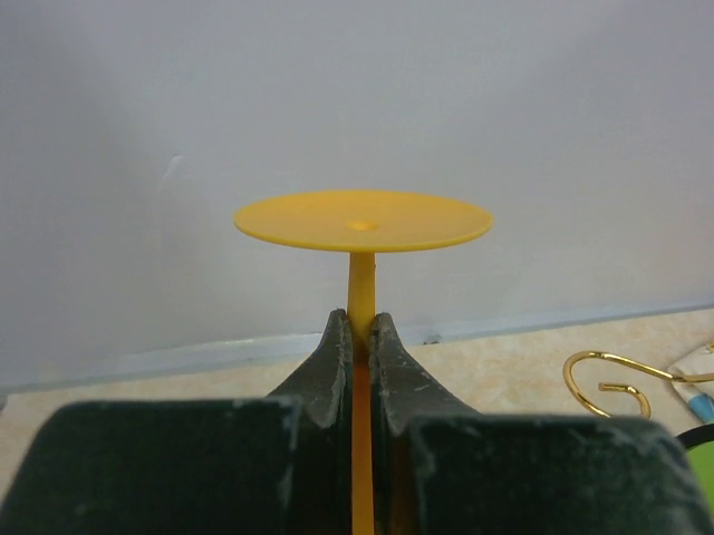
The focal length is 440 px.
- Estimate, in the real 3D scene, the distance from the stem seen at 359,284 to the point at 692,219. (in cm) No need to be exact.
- About 65 cm.
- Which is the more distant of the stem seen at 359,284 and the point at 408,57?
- The point at 408,57.
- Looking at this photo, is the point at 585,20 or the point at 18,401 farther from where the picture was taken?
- The point at 18,401.
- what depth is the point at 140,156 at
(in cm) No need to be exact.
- About 37 cm.
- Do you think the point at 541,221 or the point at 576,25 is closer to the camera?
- The point at 576,25.
